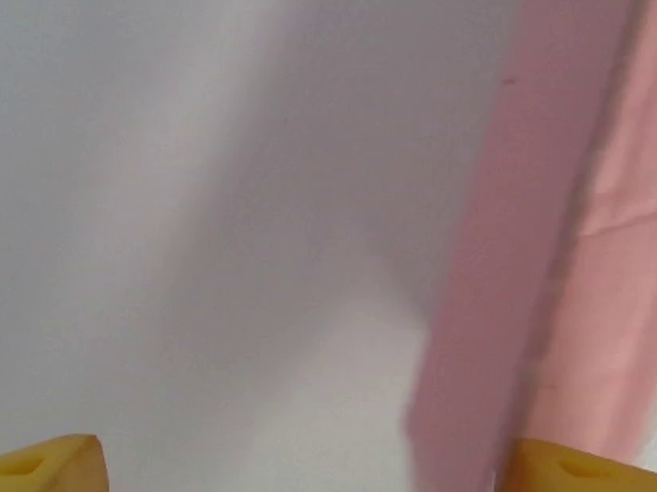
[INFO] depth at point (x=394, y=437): 0.215 metres
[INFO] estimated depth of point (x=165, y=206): 0.234 metres
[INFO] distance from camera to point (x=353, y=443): 0.217 metres
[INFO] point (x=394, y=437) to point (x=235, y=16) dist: 0.161 metres
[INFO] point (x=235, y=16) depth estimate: 0.225 metres
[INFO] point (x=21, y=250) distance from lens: 0.248 metres
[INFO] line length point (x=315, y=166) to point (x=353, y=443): 0.098 metres
